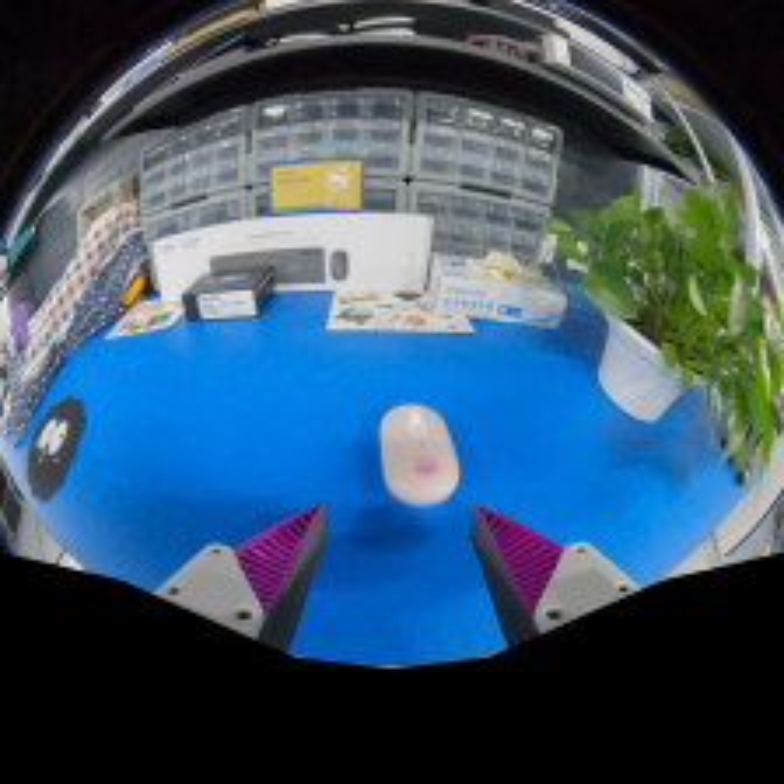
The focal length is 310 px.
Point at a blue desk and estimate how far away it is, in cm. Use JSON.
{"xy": [211, 439], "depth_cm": 25.8}
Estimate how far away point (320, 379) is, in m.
0.333
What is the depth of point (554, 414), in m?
0.312
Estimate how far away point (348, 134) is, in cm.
37.5
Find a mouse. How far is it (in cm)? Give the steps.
Location: (418, 449)
Edges: (384, 458), (454, 451)
Apparent size = sqrt((454 - 384)**2 + (458 - 451)**2) = 70 px
True size ~ 5.4 cm
Depth = focal length * true size / apparent size = 310 * 5.4 / 70 = 23.9 cm
